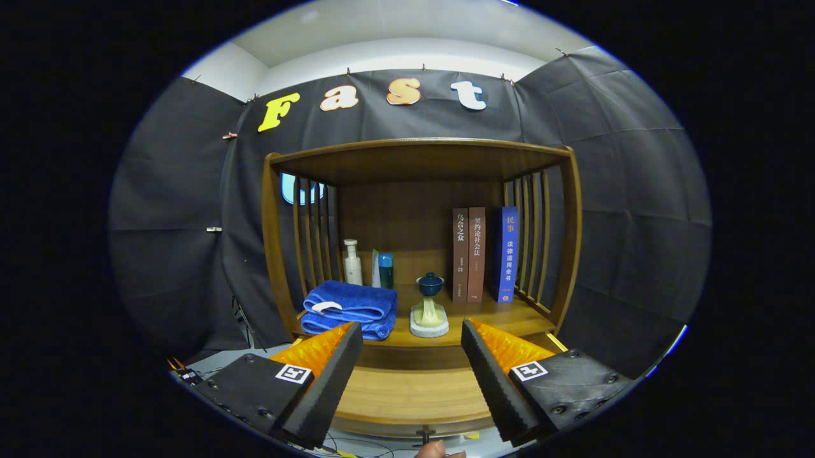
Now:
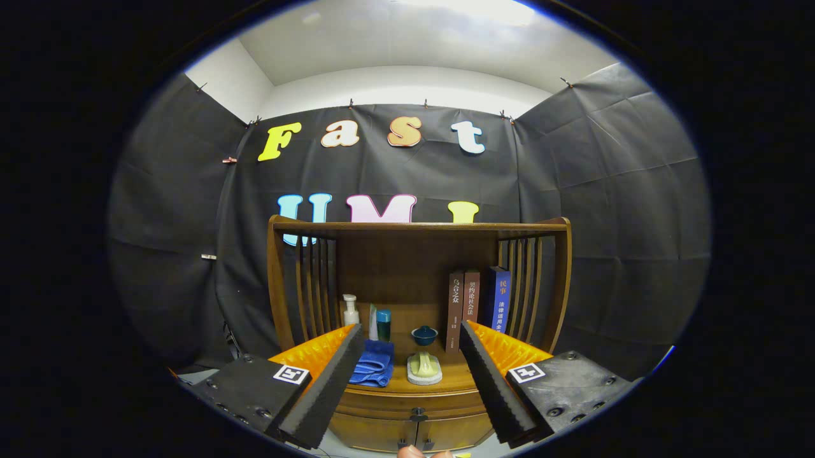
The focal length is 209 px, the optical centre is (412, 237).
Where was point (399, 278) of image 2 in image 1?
[402, 224]
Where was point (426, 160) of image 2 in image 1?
[427, 116]
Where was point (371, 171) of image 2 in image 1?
[372, 128]
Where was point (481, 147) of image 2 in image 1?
[482, 104]
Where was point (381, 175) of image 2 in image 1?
[381, 130]
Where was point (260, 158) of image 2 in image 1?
[260, 128]
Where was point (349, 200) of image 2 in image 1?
hidden
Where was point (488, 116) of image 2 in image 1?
[488, 78]
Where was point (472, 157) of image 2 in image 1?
[473, 113]
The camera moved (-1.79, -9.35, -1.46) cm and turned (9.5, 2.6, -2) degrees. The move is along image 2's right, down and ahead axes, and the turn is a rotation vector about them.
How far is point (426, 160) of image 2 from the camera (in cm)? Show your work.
Same point in image 1: (427, 116)
Lens distortion: too large to triangulate
Estimated depth ≈ 104.0 cm
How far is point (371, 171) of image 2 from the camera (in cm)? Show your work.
Same point in image 1: (372, 128)
Lens distortion: too large to triangulate
Estimated depth ≈ 100.6 cm
